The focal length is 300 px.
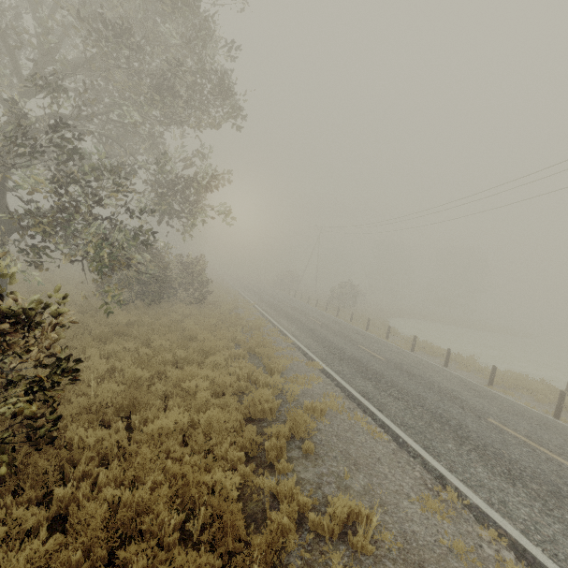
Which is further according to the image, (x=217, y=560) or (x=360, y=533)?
(x=360, y=533)

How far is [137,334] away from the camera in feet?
36.6

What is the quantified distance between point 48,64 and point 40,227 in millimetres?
8386

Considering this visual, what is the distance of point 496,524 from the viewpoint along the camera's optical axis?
4.89m

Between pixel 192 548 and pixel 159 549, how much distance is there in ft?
1.30

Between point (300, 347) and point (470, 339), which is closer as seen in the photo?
point (300, 347)

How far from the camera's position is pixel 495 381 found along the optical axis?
1447 centimetres

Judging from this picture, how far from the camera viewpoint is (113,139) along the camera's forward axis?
12188 millimetres

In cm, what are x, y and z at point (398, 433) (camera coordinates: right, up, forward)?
(279, -368, 732)

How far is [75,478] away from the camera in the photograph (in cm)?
441

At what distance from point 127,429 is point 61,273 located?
20.3 m

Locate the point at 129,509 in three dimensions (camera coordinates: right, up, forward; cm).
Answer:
(-203, -297, 384)

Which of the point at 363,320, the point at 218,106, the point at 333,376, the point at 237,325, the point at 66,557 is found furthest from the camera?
the point at 363,320

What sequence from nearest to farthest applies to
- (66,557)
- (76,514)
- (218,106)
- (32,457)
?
(66,557)
(76,514)
(32,457)
(218,106)

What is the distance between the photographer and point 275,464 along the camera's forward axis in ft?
17.5

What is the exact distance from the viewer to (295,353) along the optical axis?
43.6 feet

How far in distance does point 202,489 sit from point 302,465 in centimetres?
211

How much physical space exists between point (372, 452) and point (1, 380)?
707cm

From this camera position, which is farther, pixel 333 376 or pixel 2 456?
pixel 333 376

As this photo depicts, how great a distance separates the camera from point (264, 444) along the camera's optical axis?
20.1 ft
